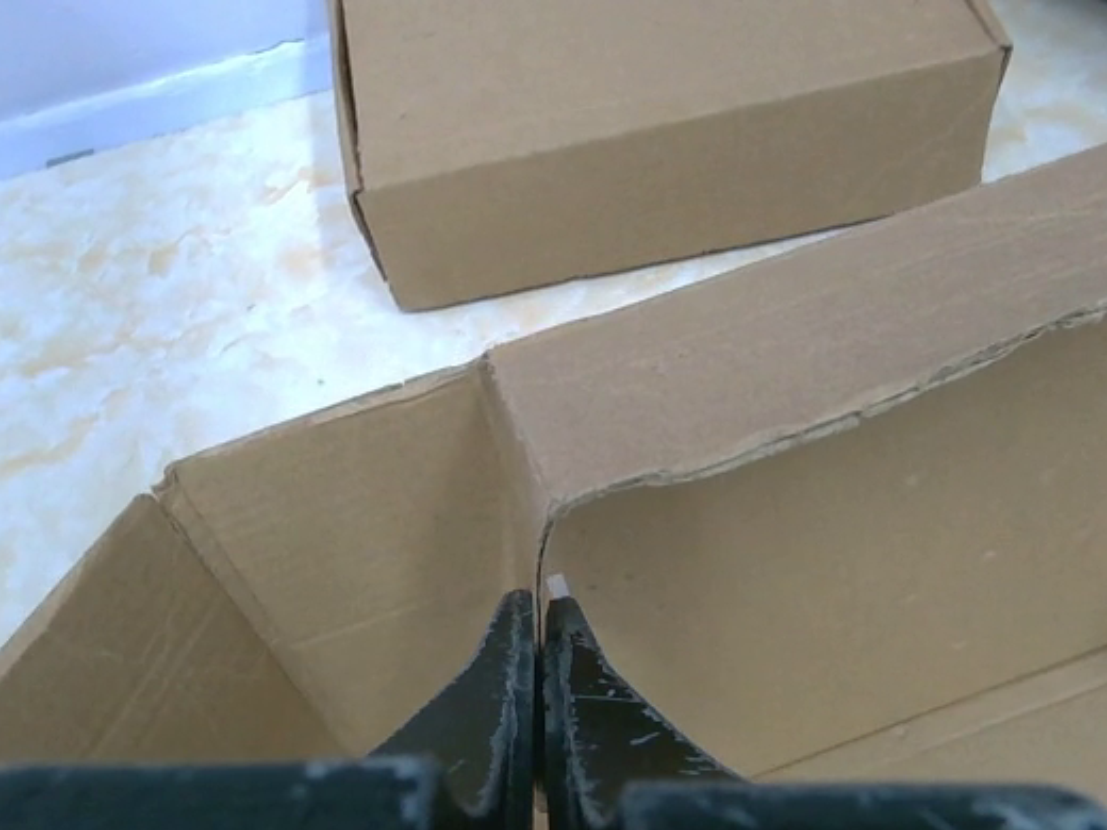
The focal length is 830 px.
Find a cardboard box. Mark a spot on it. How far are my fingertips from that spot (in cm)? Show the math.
Where the fingertips would meet: pixel (552, 619), depth ≈ 14.9 cm
Cardboard box: pixel (558, 139), depth ≈ 32.0 cm
Forward = object depth - fingertip depth = 32.0 - 14.9 = 17.1 cm
Right of the fingertips ≈ 0.4 cm
Down from the fingertips ≈ -16.3 cm
Straight-line distance = sqrt(forward^2 + right^2 + down^2) = sqrt(17.1^2 + 0.4^2 + (-16.3)^2) = 23.6 cm
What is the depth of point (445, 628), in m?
0.215
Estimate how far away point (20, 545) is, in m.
0.342
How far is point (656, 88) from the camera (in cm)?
32.6
